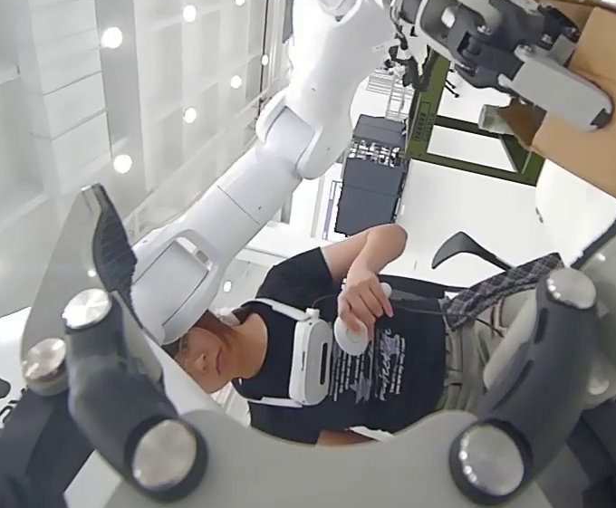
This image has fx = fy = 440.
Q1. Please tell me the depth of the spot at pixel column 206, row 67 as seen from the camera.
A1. 5.82 m

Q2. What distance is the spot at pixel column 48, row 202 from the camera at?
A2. 4.48 m

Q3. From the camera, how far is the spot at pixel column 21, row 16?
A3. 3.56 m

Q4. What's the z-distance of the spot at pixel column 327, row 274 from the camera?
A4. 1.01 m

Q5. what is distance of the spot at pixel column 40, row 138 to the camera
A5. 4.17 m

